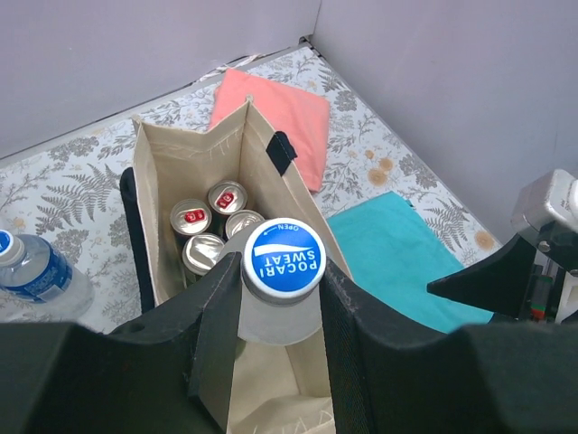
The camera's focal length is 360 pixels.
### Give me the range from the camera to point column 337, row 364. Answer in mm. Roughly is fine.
Roughly 93mm.

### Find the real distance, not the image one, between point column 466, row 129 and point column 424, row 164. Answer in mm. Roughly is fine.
That's roughly 107mm.

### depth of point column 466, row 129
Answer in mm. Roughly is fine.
The camera is 665mm from point column 466, row 129.

